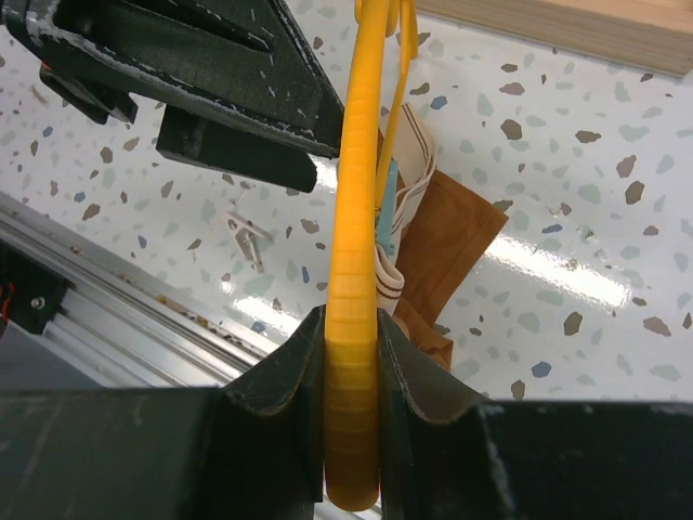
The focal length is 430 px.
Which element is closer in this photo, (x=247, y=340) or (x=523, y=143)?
(x=523, y=143)

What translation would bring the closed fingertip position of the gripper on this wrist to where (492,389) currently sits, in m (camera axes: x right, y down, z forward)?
(0.118, 0.087, 0.212)

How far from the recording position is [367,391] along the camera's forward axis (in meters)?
0.104

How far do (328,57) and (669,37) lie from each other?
0.288m

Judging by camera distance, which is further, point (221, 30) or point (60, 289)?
point (60, 289)

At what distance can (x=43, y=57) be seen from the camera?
0.107 metres

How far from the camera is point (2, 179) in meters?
0.517

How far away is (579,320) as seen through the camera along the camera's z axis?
13.77 inches

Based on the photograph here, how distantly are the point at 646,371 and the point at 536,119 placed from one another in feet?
0.747

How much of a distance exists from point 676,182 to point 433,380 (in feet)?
1.211

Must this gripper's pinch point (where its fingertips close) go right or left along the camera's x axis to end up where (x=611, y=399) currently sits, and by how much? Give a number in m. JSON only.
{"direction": "right", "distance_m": 0.022}

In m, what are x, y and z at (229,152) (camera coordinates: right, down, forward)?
(-0.061, -0.056, 0.207)

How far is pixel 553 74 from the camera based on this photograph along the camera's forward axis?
0.374m

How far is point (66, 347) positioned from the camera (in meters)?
0.465

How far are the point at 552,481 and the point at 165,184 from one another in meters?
0.494

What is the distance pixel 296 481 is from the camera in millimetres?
61

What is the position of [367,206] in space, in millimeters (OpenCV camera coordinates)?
(3, -16, 116)

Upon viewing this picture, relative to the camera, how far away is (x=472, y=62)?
392mm

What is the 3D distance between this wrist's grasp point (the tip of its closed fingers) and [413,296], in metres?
0.239

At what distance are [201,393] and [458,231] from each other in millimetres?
363

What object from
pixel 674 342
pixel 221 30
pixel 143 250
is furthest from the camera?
pixel 143 250

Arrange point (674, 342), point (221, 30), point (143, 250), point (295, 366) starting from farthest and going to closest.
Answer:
point (143, 250), point (674, 342), point (221, 30), point (295, 366)

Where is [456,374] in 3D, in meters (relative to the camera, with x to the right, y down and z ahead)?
(0.088, 0.093, 0.368)

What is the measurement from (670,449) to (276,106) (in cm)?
12.2

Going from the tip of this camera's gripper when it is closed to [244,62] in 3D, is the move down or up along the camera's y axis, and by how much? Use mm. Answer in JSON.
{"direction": "up", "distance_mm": 77}

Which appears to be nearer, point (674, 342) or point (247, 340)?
point (674, 342)

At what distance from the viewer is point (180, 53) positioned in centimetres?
11.7
